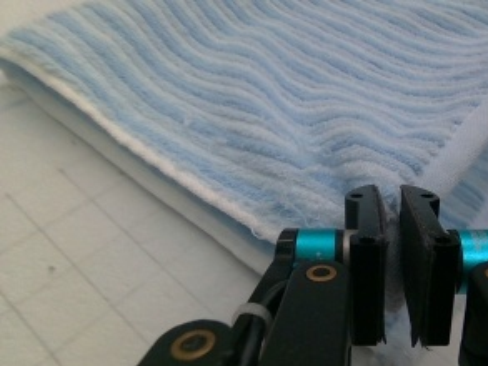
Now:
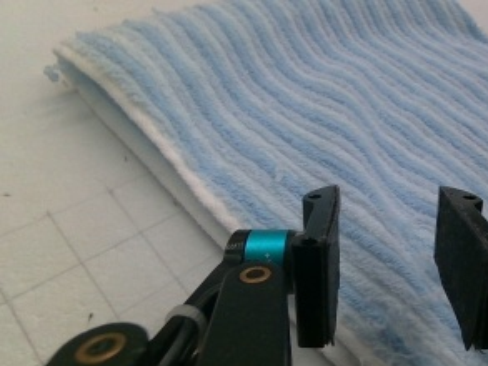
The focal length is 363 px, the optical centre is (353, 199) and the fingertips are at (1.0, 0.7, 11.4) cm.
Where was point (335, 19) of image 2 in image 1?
out of view
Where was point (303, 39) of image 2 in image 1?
[216, 6]
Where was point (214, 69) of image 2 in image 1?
[126, 38]
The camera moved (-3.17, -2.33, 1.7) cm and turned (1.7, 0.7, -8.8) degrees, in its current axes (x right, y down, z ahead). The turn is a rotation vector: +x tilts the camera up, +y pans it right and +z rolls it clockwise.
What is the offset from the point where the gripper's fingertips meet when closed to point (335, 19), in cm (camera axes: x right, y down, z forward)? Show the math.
In image 1: out of view, so can't triangulate
Estimated depth ≈ 23.5 cm
Right of the camera ≈ -1.2 cm
Down from the camera ≈ -11.8 cm
Offset = (right, down, depth) − fingertips = (-1.2, -11.8, 23.5) − (1.0, 0.7, 11.4) = (-2.2, -12.5, 12.1) cm
Would the fingertips close on that exact spot? no
